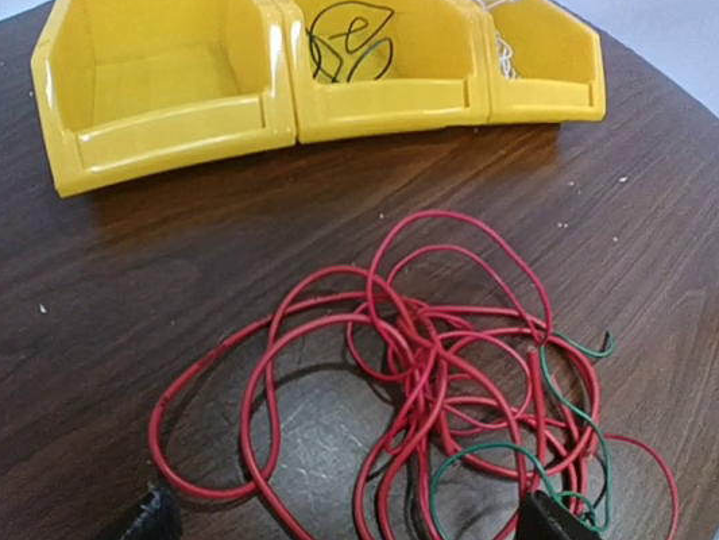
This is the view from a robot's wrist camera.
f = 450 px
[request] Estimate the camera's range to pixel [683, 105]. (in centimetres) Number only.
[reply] 44.8
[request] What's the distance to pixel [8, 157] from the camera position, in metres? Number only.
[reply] 0.220
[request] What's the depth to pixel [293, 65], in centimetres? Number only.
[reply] 20.5
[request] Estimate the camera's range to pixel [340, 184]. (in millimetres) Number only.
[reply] 243
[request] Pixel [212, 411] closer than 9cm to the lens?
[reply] No.
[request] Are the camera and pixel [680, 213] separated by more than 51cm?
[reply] No.
